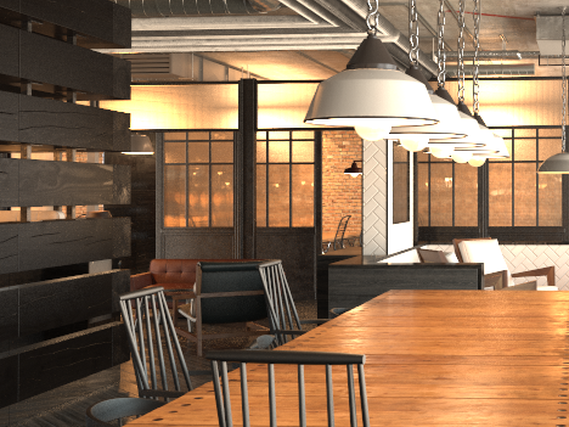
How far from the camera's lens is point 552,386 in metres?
2.93

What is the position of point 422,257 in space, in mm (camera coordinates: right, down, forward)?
(1174, 373, 8545)

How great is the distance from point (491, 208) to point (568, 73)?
2844 millimetres

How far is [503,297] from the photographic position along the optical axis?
5486 mm

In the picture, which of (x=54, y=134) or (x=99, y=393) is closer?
(x=54, y=134)

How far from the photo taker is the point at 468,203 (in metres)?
12.8

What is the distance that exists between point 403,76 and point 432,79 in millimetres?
9361

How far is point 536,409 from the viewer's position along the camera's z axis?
2.64 metres

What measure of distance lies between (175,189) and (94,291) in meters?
6.54

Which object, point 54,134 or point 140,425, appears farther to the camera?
point 54,134

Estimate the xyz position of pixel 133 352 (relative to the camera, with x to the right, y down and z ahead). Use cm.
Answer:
(-49, 46, 360)

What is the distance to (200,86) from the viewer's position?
1263 centimetres

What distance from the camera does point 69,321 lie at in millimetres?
7076

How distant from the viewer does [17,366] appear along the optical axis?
21.3ft

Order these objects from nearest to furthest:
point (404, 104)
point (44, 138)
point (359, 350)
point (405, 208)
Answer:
1. point (404, 104)
2. point (359, 350)
3. point (44, 138)
4. point (405, 208)

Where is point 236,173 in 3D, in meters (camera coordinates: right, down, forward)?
(-0.58, -0.53, 13.60)

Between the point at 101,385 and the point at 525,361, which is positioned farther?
the point at 101,385

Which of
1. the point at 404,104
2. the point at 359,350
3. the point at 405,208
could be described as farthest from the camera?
the point at 405,208

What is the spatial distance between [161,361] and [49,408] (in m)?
3.33

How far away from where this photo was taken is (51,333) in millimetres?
6968

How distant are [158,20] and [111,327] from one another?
252 centimetres

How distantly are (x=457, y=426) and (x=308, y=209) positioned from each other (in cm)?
1089

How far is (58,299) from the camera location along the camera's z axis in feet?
22.8
